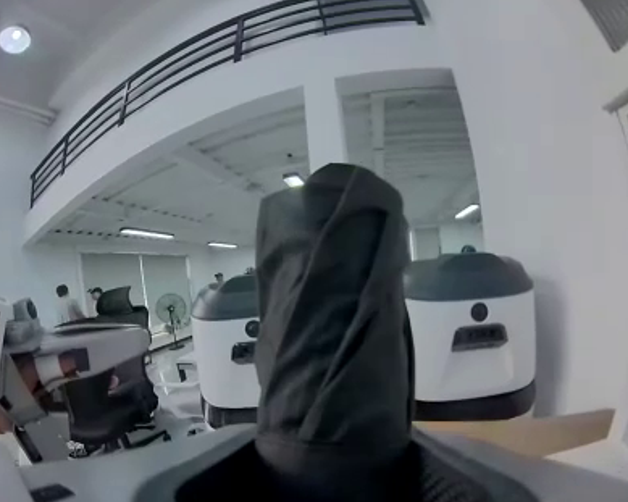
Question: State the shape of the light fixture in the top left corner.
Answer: The light fixture is round.

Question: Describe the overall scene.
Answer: This is a wide-angle view of a bright indoor workspace with white walls and a railed upper level. A dark, wrinkled fabric-covered object stands in the center foreground, with two white machines with dark tops behind it. On the left are office chairs, a standing fan and people in the background.

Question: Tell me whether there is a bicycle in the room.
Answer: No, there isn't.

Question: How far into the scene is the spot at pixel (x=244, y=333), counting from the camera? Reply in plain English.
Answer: The range from the camera to the spot at pixel (x=244, y=333) is 68.7 centimetres.

